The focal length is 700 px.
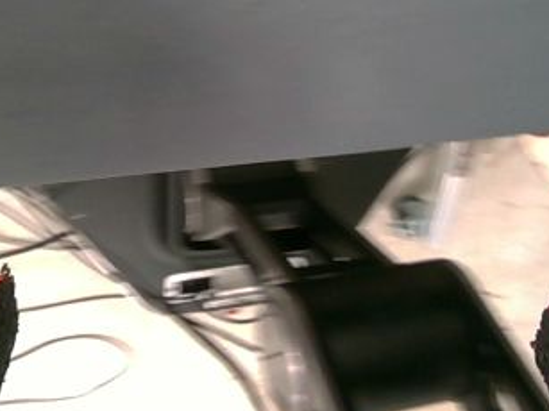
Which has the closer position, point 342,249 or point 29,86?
point 29,86

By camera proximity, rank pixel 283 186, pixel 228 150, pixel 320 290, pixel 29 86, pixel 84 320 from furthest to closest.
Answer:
1. pixel 84 320
2. pixel 283 186
3. pixel 320 290
4. pixel 228 150
5. pixel 29 86

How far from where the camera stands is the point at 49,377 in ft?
5.266

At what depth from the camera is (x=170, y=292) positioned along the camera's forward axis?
1084mm

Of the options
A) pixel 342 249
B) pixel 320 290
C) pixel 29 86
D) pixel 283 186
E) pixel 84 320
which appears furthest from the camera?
pixel 84 320

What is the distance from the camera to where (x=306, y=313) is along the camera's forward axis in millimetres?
575

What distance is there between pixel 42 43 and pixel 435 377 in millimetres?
475

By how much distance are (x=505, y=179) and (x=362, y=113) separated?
4.853 ft

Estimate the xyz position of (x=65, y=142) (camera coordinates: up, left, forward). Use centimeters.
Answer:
(2.2, 7.3, 23.8)

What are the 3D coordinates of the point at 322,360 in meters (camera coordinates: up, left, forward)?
(-0.117, -0.036, 0.550)

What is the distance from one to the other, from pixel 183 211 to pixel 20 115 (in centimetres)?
73.9

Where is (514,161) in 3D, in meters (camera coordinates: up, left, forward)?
(0.103, -0.544, 1.644)

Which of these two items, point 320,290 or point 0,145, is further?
point 320,290

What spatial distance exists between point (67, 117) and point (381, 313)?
0.408 m

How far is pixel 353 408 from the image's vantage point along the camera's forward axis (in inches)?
20.76

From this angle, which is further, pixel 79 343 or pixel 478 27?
pixel 79 343

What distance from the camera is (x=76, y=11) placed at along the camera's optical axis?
0.696 feet

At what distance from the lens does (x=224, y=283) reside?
109.7 cm

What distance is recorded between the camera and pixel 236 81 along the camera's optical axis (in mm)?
247

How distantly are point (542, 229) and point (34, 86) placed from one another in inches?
69.39

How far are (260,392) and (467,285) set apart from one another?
208 mm

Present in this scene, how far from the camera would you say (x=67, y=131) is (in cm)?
23.6

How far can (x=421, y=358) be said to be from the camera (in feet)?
1.939
